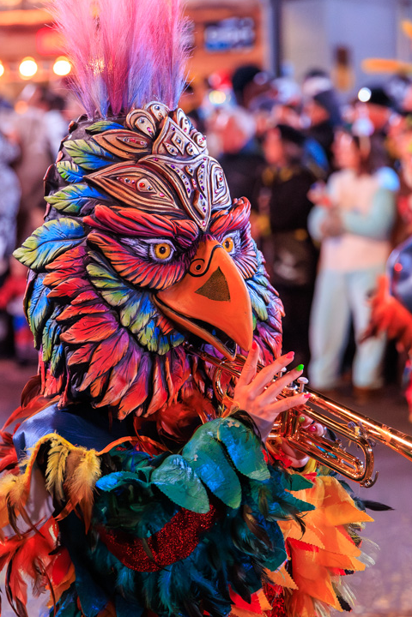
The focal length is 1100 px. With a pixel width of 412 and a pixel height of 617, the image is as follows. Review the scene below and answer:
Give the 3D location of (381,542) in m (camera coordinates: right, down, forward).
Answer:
(0.78, 1.04, 4.83)

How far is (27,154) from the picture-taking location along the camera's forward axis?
29.0 feet

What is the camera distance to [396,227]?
7334 mm

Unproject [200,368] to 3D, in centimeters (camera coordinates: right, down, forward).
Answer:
(-1, 11, 205)

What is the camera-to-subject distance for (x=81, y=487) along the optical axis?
1.79 m

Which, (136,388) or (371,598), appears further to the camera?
(371,598)

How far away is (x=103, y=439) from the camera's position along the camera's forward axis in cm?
197

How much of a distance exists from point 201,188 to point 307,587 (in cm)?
77

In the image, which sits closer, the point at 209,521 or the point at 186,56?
the point at 209,521

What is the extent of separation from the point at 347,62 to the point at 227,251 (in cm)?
1301

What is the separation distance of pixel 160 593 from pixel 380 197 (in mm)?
5596

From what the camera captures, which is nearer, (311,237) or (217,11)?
(311,237)

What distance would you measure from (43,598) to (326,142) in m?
5.01

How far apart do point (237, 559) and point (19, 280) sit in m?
7.15

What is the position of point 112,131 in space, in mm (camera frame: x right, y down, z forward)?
(-173, -325, 2032)

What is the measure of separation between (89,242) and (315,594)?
30.4 inches

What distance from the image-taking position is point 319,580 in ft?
6.67

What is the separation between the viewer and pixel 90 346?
6.32 feet

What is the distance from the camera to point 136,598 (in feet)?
5.98

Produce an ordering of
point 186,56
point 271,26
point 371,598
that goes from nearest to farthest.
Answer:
point 186,56 < point 371,598 < point 271,26

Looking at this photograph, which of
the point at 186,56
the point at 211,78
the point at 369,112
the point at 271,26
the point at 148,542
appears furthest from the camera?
the point at 271,26

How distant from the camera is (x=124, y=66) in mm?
2049

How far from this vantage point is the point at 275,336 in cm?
207
